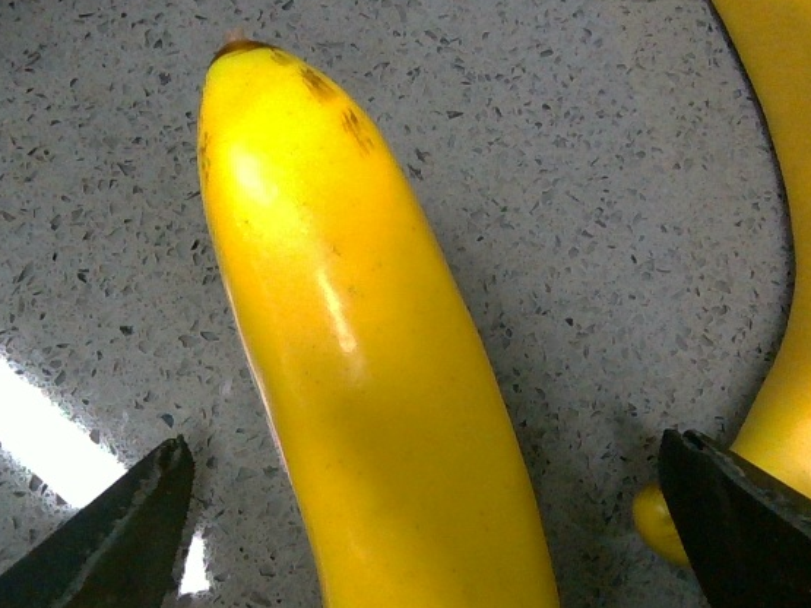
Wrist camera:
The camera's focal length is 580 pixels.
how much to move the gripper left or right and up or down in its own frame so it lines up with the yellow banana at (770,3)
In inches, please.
Move 3.4 inches to the right and 2.6 inches up.

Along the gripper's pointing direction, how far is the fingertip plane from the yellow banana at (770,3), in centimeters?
That'd be 7.7 centimeters.

